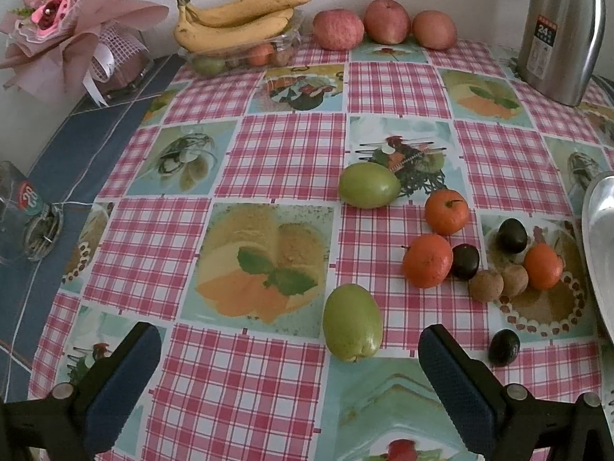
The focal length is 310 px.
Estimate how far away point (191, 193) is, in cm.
31.3
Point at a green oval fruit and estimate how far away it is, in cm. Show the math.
Position in the image: (353, 322)
Endpoints: (322, 328), (382, 315)
Size in pixels = sqrt((382 - 322)**2 + (328 - 315)**2) = 61 px
Real size ~ 3.9 cm
Depth = focal length * real size / size in pixels = 310 * 3.9 / 61 = 19.8 cm
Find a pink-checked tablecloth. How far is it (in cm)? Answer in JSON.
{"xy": [261, 161], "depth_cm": 32.0}
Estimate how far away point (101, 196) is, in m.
0.343
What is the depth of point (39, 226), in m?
0.310
